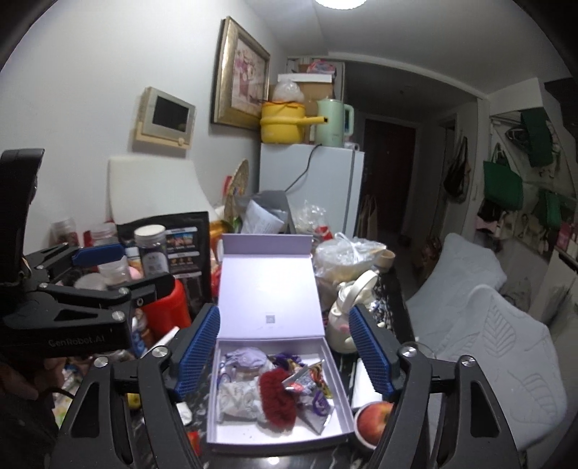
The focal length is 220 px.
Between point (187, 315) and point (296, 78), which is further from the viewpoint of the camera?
point (296, 78)

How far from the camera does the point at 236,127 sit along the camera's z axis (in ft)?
3.016

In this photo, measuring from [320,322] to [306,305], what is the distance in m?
0.049

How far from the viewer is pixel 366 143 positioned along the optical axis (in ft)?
10.771

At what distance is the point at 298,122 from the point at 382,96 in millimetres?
2028

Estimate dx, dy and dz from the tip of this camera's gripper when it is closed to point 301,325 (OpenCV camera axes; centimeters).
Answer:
(3.3, 13.0, 31.6)

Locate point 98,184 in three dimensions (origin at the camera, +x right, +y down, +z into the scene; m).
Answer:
(-0.430, -0.143, 0.364)

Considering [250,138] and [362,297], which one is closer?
[362,297]

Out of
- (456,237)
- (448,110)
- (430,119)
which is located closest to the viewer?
(456,237)

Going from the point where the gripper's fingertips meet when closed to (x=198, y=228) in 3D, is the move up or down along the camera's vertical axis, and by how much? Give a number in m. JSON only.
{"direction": "up", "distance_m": 0.077}

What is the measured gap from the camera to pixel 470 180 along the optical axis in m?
1.408

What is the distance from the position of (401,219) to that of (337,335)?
3.724 m

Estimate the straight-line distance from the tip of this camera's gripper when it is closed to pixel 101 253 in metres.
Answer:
0.182

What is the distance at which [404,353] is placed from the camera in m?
0.073

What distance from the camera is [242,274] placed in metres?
0.514

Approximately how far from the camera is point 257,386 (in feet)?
1.038

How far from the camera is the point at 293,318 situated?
1.494 ft

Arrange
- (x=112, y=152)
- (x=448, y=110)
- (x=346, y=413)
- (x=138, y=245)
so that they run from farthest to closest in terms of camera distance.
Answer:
(x=448, y=110) → (x=112, y=152) → (x=138, y=245) → (x=346, y=413)

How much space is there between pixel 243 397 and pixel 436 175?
335.1 cm

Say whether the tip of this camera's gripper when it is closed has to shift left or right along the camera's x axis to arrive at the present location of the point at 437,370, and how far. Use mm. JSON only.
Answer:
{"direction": "right", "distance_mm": 60}

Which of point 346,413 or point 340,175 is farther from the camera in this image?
point 340,175

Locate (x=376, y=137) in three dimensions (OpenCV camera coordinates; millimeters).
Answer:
(1544, -1829, 3194)

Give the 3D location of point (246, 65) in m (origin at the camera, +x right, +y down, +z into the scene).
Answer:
(-0.172, -0.826, 0.754)

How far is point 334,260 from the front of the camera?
52.6cm

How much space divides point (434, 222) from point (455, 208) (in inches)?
35.84

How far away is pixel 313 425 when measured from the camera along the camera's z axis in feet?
0.916

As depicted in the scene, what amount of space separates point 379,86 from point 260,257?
2324mm
